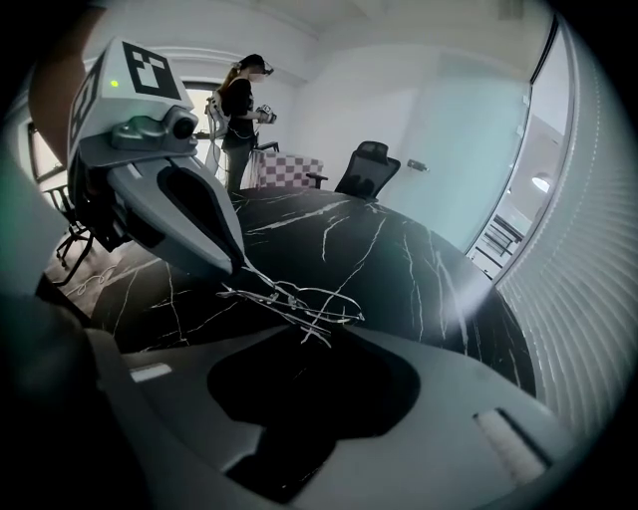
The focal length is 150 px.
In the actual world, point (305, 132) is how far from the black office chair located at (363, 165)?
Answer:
Somewhere around 145.8cm.
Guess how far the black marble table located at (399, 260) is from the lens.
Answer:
The camera is 26.0cm from the black marble table located at (399, 260).
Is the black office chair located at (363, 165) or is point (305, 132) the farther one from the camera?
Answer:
It would be point (305, 132).
